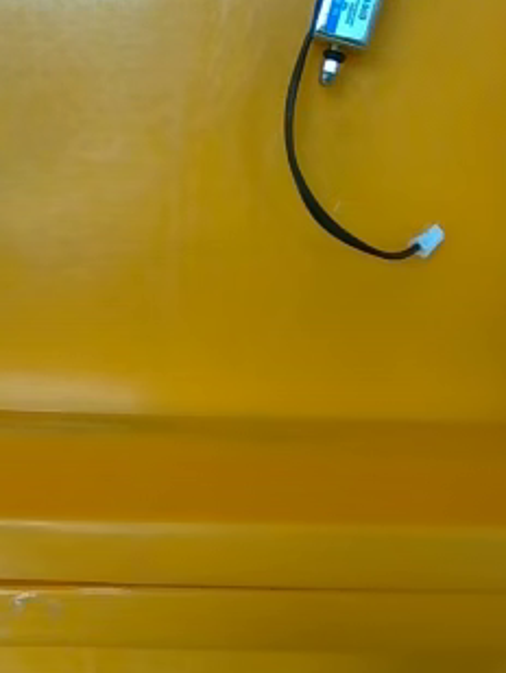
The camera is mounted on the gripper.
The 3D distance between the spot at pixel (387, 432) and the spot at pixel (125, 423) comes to 0.07 meters.
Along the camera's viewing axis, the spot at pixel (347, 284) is 0.24 meters out.
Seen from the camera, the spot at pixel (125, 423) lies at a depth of 0.24 meters.
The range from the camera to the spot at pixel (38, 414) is 0.24 meters.
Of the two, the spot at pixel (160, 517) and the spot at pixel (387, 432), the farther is the spot at pixel (387, 432).
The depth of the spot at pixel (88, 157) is 0.23 meters.
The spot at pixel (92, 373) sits 0.24 meters from the camera.
